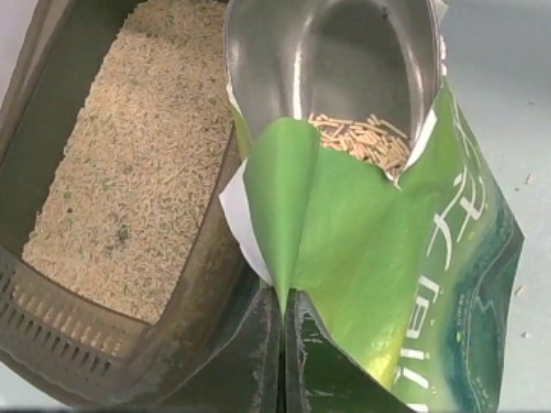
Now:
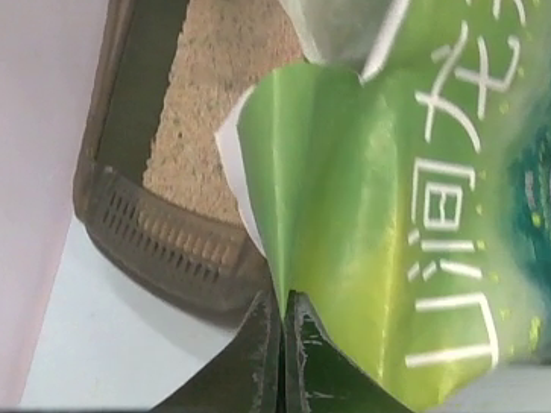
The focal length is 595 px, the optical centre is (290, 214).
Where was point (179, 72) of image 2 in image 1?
[76, 146]
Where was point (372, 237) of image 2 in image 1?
hidden
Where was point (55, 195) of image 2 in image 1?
out of view
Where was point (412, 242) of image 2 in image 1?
hidden
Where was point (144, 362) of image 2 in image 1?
out of view
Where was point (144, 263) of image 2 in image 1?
[23, 347]
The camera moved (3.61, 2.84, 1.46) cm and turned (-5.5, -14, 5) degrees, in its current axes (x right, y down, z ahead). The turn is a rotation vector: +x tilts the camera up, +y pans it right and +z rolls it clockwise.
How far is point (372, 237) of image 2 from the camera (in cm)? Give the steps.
Same point in image 1: hidden, so can't triangulate
Estimated depth ≈ 18.7 cm
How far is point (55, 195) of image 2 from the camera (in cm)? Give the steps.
Same point in image 1: out of view, so can't triangulate
Estimated depth ≈ 64.1 cm
